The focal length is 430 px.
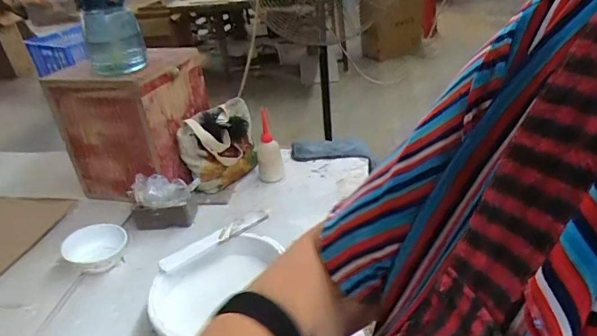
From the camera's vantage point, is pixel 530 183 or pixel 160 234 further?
pixel 160 234

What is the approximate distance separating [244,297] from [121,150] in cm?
76.6

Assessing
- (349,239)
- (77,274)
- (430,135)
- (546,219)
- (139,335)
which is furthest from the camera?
(77,274)

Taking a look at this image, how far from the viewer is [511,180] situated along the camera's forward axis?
183 mm

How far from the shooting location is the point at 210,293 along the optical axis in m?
0.712

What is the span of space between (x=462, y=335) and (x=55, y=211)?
3.530ft

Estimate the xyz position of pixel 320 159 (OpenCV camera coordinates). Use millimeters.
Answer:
(57, -23, 1123)

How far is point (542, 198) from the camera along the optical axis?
170 mm

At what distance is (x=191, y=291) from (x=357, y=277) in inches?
19.10

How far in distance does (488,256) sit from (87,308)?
0.746 meters

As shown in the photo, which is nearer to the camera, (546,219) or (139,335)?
(546,219)

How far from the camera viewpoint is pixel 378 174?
275 mm

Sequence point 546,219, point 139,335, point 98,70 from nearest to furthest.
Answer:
point 546,219, point 139,335, point 98,70

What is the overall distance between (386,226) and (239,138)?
2.811 ft

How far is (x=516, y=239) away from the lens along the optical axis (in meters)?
0.173

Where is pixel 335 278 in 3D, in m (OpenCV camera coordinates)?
(0.026, 0.077, 0.302)

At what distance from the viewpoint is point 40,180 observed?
115.5 cm

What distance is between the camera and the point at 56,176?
1142 mm

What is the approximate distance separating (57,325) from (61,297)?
0.065 meters

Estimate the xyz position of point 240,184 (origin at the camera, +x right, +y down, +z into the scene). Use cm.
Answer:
(-14.0, 4.0, 104.1)

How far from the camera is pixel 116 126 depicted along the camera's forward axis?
0.913m

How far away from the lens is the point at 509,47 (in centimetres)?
20.9
